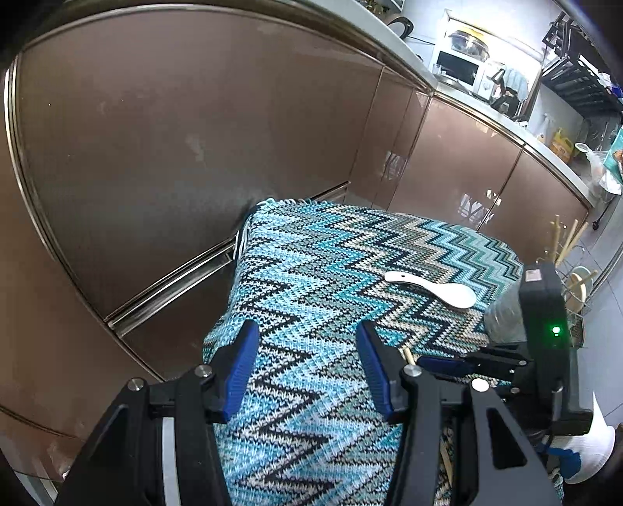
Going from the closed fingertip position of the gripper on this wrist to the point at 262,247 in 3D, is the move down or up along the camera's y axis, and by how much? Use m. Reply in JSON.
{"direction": "up", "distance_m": 0.052}

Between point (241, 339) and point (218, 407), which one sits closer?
point (218, 407)

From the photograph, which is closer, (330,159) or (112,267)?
(112,267)

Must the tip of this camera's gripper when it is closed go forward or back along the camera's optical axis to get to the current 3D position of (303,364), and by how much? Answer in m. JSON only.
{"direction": "forward", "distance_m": 0.061}

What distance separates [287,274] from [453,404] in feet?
0.701

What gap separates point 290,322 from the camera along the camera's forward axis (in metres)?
0.219

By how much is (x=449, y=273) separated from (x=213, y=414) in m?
0.350

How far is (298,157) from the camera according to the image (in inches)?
13.80

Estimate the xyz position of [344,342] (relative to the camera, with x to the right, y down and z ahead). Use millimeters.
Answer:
(33, 75, 214)

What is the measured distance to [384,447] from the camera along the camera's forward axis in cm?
14.6

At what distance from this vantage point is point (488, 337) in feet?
0.784

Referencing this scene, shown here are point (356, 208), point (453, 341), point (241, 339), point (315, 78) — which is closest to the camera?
point (241, 339)

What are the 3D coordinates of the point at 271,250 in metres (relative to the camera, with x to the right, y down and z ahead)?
(-0.044, -0.014, 0.278)

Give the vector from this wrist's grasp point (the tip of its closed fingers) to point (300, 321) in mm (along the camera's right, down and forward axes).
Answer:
(-7, 22, 91)

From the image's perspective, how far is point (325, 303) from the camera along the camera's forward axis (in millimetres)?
241

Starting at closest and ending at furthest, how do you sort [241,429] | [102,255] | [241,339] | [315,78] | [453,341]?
[241,339] < [241,429] < [102,255] < [453,341] < [315,78]

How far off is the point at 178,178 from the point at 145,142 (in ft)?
0.189

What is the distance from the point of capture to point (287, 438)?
145mm

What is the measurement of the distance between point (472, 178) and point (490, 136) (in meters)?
0.212

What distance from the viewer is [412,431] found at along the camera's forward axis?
4.9cm

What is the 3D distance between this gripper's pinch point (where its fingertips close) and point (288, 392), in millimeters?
83

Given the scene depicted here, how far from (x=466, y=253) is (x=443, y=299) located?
0.155 metres

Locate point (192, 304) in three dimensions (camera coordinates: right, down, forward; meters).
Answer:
(-0.173, 0.064, 0.324)

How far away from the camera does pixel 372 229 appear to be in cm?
34.5

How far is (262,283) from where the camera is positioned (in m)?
0.245

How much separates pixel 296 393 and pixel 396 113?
707 mm
